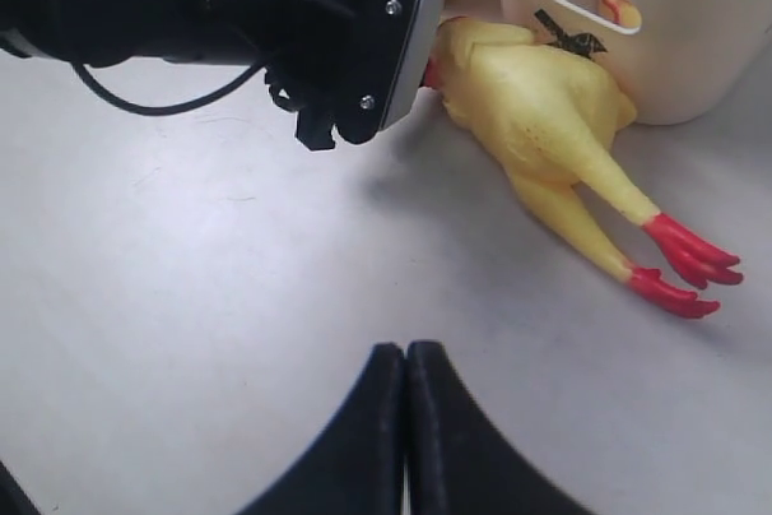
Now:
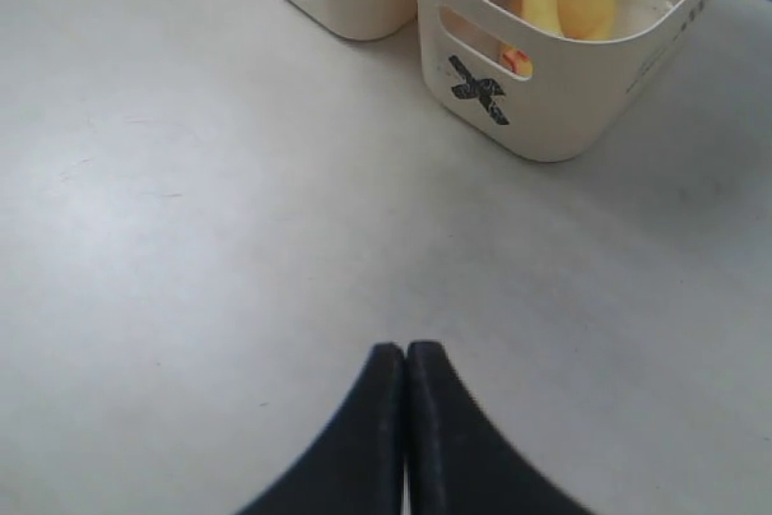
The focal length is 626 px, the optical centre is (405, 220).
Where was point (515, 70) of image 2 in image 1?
[618, 20]
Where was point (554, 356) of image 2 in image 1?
[688, 362]
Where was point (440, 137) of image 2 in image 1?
hidden
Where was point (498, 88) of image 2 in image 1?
[598, 44]
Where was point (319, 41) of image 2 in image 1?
hidden
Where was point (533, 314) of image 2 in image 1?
[657, 311]
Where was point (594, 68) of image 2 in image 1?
[722, 7]
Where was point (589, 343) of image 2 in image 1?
[731, 345]
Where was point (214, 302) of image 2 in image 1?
[296, 313]
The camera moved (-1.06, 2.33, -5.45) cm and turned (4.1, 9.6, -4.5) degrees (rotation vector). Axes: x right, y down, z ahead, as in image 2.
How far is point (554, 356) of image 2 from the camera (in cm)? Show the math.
In image 1: (688, 362)
Lens distortion: small
Without the rotation = (688, 362) rotated by (-4.1, -9.6, 4.5) degrees = (561, 418)
Parallax in y = 418 - 356 = 62 px
Pixels from centre = 418 - 220 = 198 px
Depth = (focal length · move down - pixels from centre · move ahead) / parallax = (626 · 2.33 - 198 · (-5.45)) / 62 = (1458.58 - (-1079.1)) / 62 = 2537.68 / 62 = 40.9 cm
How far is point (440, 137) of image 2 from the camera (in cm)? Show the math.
In image 1: hidden, so can't triangulate
Depth by eye ≈ 50.5 cm
